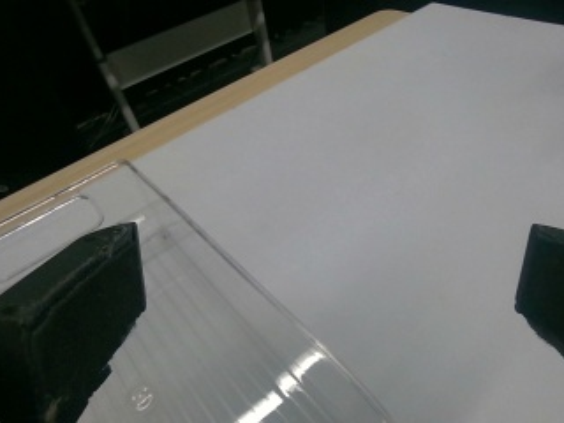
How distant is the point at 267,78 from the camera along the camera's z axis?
0.562 metres

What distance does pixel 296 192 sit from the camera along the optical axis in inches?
13.84

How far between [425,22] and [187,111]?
1.240 feet

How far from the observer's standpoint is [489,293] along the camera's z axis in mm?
250

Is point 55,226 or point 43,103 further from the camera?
point 43,103

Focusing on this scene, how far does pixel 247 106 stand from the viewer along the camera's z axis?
0.475 m

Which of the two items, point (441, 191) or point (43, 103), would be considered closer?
point (441, 191)

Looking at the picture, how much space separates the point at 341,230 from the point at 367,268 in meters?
0.044

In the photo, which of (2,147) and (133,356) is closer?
(133,356)

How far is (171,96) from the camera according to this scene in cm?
211.0

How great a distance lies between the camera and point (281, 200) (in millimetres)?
348

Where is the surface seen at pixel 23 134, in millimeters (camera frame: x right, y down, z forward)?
(-890, -265, 1347)

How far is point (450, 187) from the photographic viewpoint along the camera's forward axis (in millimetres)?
324

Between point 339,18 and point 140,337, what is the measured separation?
1626 millimetres

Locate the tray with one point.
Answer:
(214, 256)

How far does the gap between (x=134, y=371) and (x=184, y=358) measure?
1.28 inches

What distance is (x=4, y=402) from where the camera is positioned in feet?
0.185

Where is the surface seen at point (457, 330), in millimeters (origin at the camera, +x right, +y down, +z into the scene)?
(111, 75, 237)
